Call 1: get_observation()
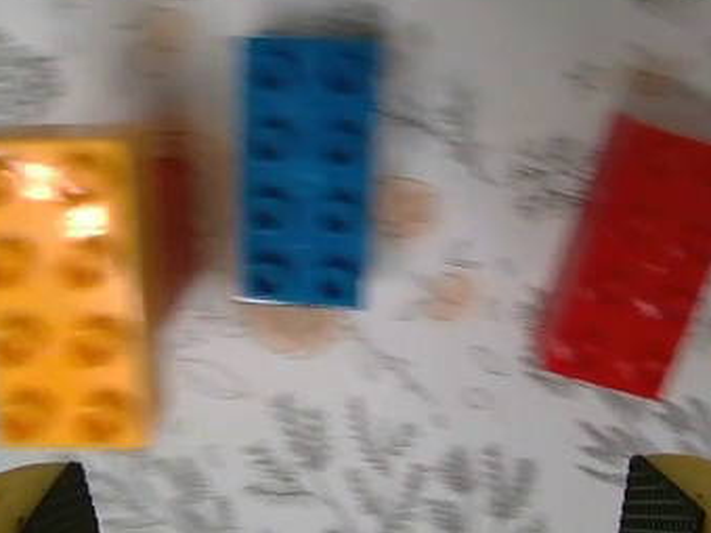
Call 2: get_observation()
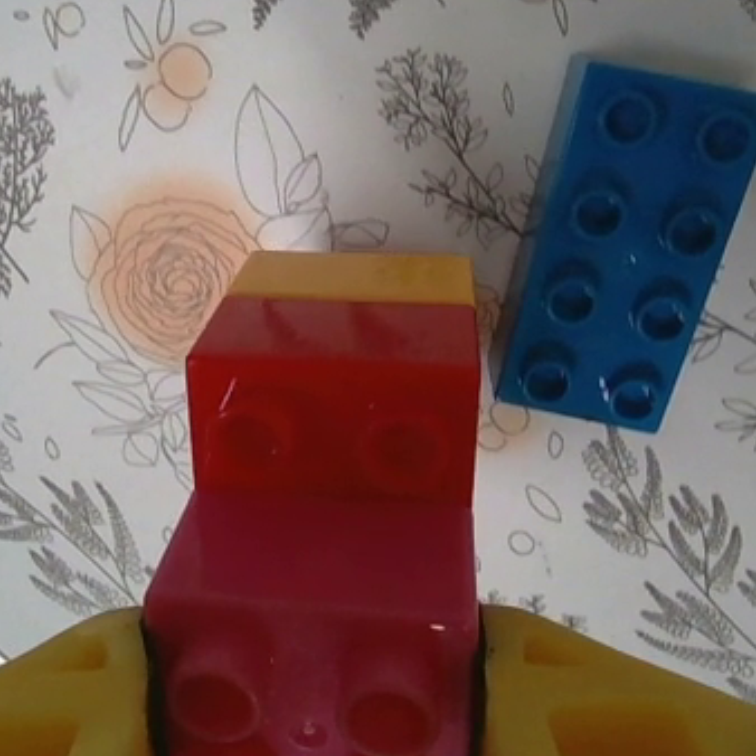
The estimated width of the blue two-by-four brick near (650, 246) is 34mm.
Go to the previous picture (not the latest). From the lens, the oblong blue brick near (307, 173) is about 187mm away.
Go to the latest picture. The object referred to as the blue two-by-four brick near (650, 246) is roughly 64mm long.
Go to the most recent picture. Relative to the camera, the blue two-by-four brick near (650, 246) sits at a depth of 155mm.
